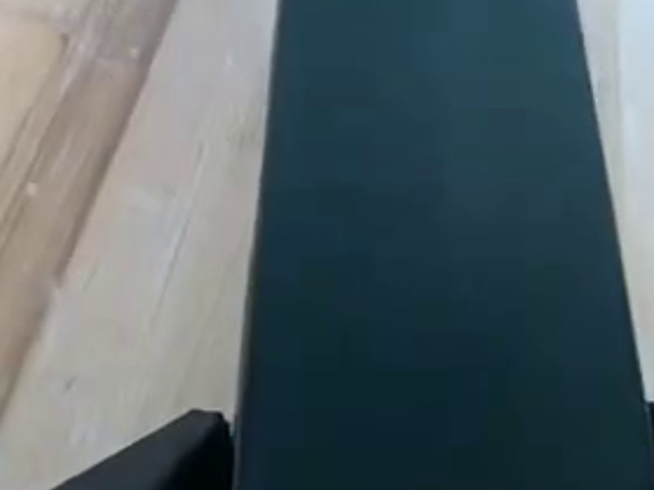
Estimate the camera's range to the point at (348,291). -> 9.4cm.
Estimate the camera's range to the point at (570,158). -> 10.9cm.
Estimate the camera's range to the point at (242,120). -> 16.9cm.
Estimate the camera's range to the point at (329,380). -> 8.7cm.
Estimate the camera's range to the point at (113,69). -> 17.3cm.
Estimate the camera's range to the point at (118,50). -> 17.7cm.
